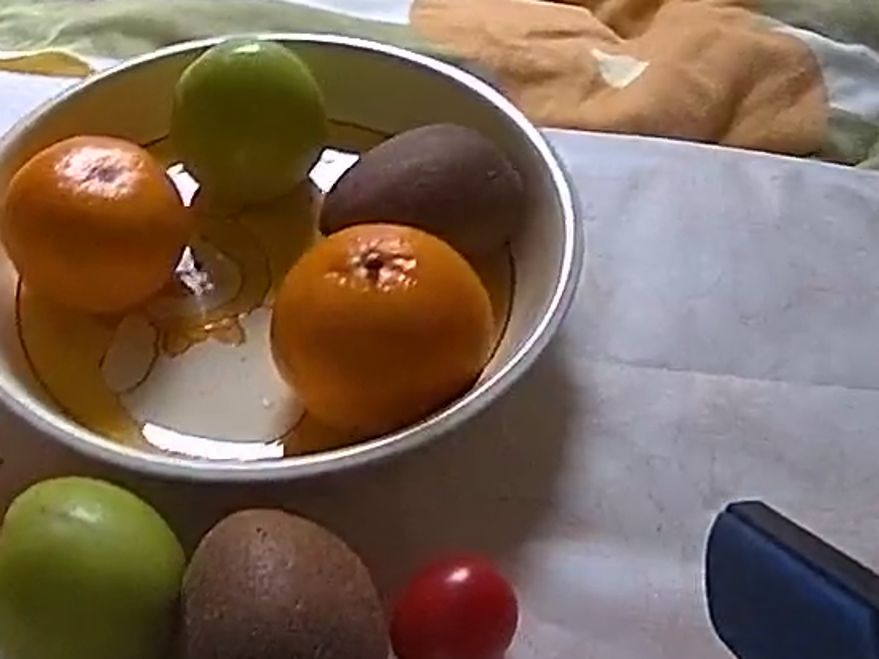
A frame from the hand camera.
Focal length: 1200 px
Toward the small orange at pixel <90, 218>, the white cloth at pixel <785, 333> must move in the image in this vertical direction: up.
In this picture, the white cloth at pixel <785, 333> is positioned, with respect to the small orange at pixel <90, 218>, to the right.
